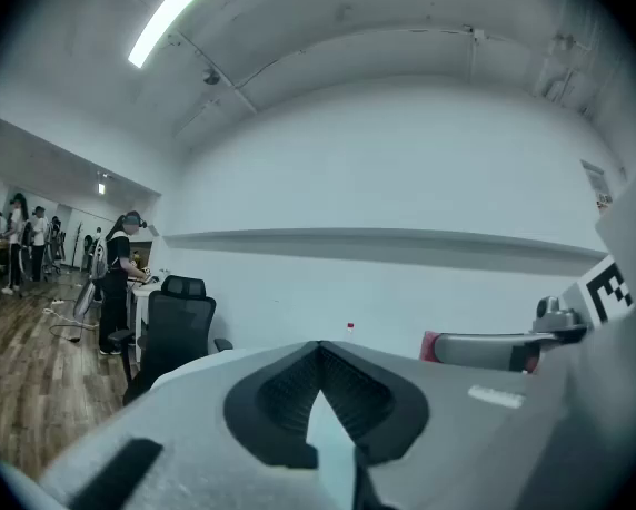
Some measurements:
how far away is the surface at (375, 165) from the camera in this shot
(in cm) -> 93.8 cm
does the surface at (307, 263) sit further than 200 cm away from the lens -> no
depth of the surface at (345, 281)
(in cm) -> 101.1 cm
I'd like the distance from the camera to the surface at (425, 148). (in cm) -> 84.5 cm
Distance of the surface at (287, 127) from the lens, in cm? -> 134.0 cm
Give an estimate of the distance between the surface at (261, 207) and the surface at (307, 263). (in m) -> 0.545 m
